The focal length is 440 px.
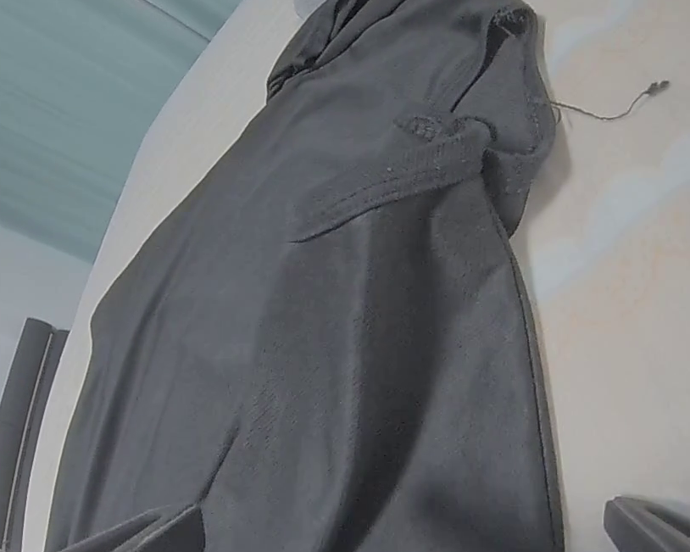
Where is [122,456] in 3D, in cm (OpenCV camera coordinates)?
(-18.9, 14.8, 33.4)

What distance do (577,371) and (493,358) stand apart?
0.078 feet

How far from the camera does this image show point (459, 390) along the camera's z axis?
0.396 feet

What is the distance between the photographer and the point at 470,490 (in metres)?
0.105

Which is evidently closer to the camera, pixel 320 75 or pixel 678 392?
pixel 678 392

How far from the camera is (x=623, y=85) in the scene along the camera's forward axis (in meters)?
0.119

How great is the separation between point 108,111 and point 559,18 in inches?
84.08

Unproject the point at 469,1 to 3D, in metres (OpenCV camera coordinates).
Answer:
(0.059, -0.138, 0.193)

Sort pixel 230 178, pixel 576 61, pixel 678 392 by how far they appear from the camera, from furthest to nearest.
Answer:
pixel 230 178 → pixel 576 61 → pixel 678 392

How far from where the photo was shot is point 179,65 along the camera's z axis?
5.498 ft

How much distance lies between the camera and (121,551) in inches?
2.66

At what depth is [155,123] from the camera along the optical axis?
1431 mm

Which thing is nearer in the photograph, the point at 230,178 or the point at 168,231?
the point at 230,178

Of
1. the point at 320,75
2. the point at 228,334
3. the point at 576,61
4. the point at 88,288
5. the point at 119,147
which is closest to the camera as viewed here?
the point at 576,61

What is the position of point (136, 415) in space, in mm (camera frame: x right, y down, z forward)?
(-173, 112, 339)

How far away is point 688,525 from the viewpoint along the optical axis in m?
0.061

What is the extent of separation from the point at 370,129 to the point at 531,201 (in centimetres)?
11.6

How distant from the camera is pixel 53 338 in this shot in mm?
2172

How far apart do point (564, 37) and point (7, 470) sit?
252.9 cm

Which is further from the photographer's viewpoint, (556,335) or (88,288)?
(88,288)

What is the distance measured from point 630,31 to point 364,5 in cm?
21.1

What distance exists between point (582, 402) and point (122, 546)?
10.5 cm

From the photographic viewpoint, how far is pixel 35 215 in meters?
2.307
